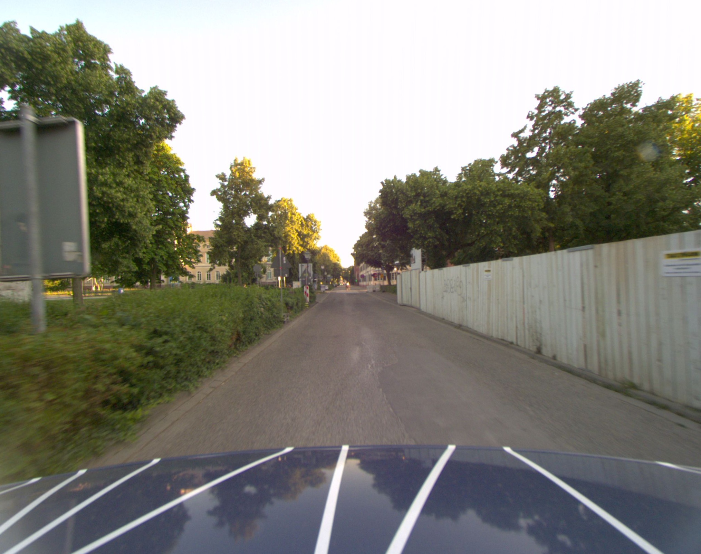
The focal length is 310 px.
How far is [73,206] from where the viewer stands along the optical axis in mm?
3077

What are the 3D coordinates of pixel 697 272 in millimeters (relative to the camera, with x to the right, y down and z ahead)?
(3726, -41, 3443)

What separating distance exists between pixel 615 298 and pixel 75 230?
661cm

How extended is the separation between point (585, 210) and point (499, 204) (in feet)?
26.7

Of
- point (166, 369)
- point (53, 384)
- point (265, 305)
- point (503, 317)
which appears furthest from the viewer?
point (265, 305)

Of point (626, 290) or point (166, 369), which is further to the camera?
point (626, 290)

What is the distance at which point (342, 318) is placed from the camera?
14.7 m

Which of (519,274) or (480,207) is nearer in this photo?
(519,274)

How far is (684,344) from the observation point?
359 cm

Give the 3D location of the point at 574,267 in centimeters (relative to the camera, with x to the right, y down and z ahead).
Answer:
(366, -14, 521)

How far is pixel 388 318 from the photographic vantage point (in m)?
14.6

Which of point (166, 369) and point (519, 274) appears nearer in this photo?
point (166, 369)

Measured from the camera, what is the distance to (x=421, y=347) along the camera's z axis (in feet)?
26.8

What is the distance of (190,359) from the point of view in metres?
4.54

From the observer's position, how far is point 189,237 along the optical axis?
30136mm

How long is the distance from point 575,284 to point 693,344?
71.0 inches

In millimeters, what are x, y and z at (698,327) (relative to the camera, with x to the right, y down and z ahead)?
(3756, 552, 3437)

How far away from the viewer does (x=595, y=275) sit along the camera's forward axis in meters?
4.80

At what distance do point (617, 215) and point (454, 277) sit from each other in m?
17.4

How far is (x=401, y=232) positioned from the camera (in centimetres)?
2662

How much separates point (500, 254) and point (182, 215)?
3253 cm

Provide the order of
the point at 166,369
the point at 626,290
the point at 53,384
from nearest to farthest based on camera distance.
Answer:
the point at 53,384 → the point at 166,369 → the point at 626,290

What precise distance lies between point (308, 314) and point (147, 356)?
1435cm
